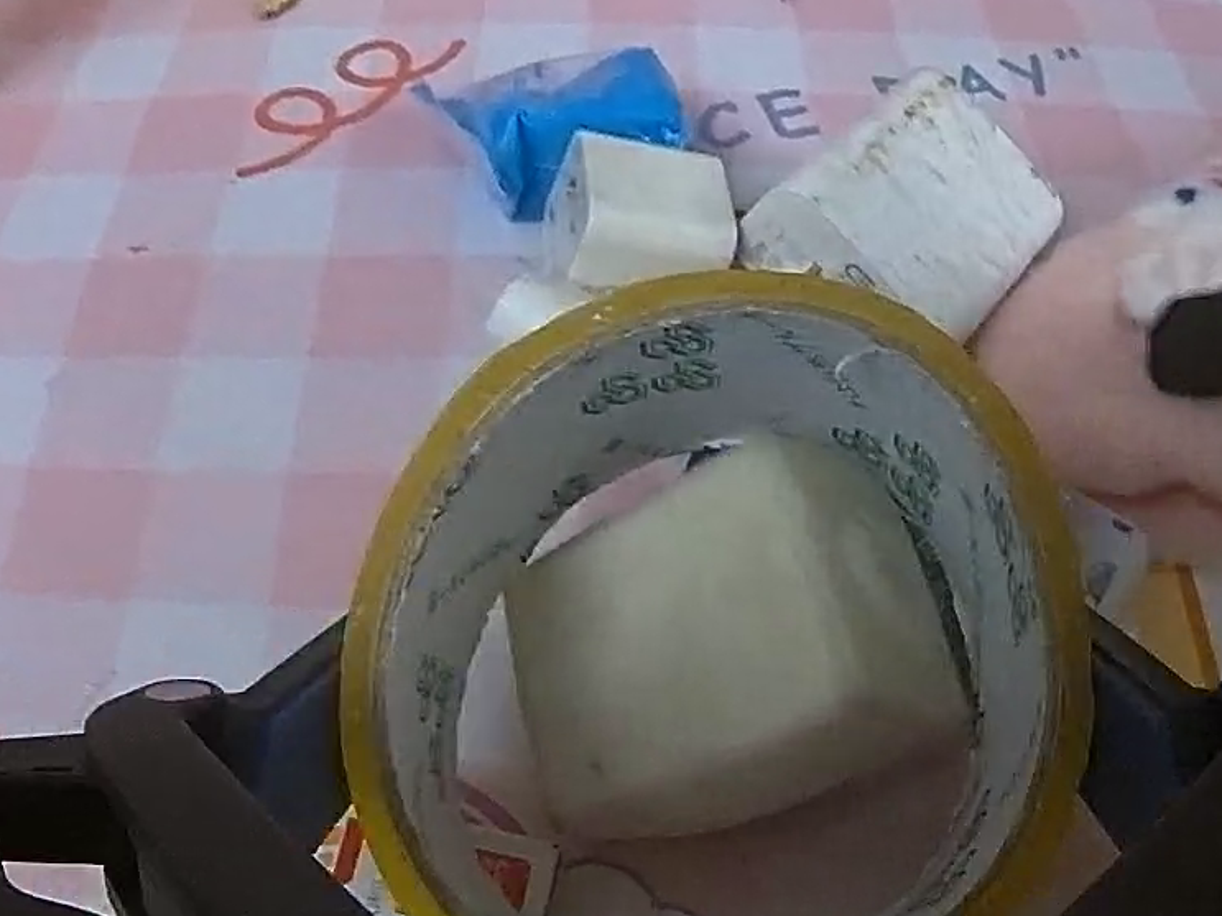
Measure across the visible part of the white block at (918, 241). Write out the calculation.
True span ≈ 4.1 cm
Endpoints: (829, 152), (989, 312)
Span in pixels = sqrt((989 - 829)^2 + (312 - 152)^2) = 226 px
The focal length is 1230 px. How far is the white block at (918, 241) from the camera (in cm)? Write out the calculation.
Distance from the camera = focal length * true span / span in pixels = 1230 * 4.1 / 226 = 22.3 cm
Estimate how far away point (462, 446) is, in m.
0.13
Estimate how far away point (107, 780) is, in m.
0.08
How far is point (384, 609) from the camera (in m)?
0.12
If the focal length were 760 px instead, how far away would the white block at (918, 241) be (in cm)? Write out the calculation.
Distance from the camera = focal length * true span / span in pixels = 760 * 4.1 / 226 = 13.8 cm
